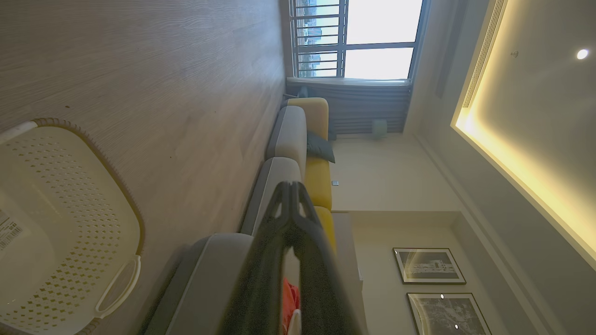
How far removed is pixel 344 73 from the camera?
4.211 metres

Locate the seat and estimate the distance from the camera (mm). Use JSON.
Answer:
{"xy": [210, 279], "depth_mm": 674}

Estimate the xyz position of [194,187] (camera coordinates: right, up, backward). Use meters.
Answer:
(-0.418, -0.114, -0.947)

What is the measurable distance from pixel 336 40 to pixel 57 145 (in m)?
4.139

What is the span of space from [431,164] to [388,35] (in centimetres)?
235.2

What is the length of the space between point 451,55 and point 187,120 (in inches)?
169.03

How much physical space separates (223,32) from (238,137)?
0.607m

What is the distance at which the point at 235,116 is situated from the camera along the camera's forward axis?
4.706 feet

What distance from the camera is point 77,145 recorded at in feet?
1.117

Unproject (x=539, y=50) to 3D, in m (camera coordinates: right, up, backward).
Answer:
(2.701, 1.212, -2.333)

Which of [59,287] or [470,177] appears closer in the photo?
[59,287]

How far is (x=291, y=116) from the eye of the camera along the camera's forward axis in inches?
108.32

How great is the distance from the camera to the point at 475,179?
3050 mm

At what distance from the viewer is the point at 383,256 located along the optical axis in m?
2.766

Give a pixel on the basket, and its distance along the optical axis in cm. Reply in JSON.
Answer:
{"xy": [60, 223], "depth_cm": 41.1}

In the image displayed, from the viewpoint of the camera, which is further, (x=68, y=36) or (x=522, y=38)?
(x=522, y=38)

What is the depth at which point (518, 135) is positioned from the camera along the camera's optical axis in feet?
8.640

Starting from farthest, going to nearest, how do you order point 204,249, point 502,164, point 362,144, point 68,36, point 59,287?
point 362,144
point 502,164
point 204,249
point 68,36
point 59,287

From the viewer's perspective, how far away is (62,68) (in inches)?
17.27
